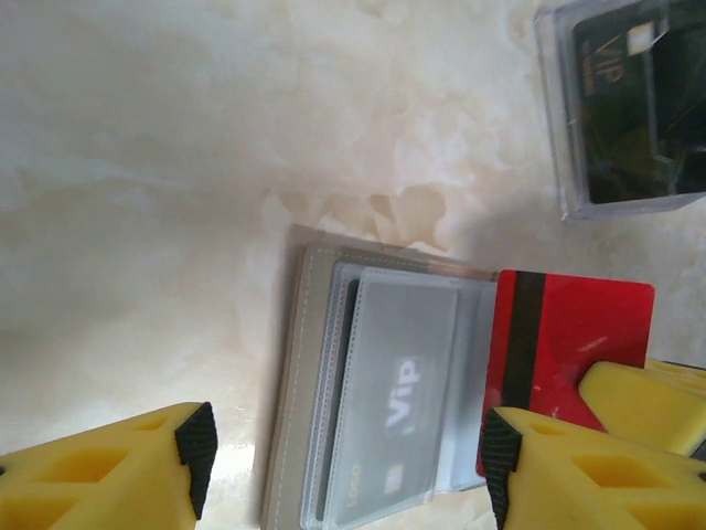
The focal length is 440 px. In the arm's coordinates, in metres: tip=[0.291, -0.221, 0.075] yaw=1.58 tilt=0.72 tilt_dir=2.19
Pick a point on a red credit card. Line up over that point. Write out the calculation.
Red credit card: at (557, 325)
Spot straight below the gripper: (244, 363)
Offset right in the image ~ 0.104 m
Offset up in the image ~ 0.008 m
Image right, in the arm's axes = (cos(yaw), sin(yaw)) = (cos(1.58), sin(1.58)) = (-0.009, 1.000)
Image up, in the arm's axes = (-sin(yaw), cos(yaw)) = (-1.000, -0.009)
Move = offset right * image right + offset up * image up = 0.104 * (-0.009, 1.000) + 0.008 * (-1.000, -0.009) = (-0.009, 0.104) m
New position = tip + move = (0.291, -0.221) + (-0.009, 0.104) = (0.282, -0.117) m
Length of the move = sqrt((-0.009)**2 + 0.104**2) = 0.104 m
Lined up before the move (within 0.02 m)? 0.104 >= 0.02, so no
